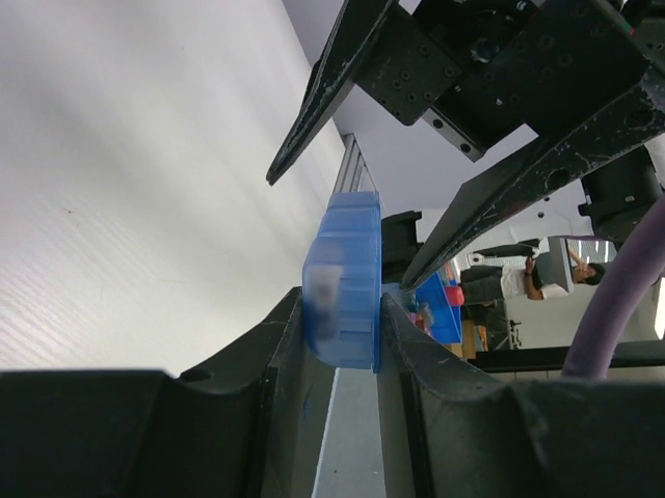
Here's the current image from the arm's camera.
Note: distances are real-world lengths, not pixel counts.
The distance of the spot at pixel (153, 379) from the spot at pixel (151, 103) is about 356 millimetres.
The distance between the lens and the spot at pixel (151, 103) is 334 millimetres.
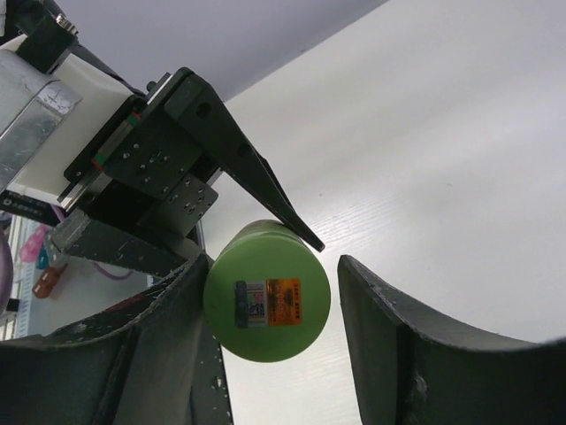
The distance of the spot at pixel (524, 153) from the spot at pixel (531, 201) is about 63 millimetres.
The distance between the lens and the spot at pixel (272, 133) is 615 millimetres.
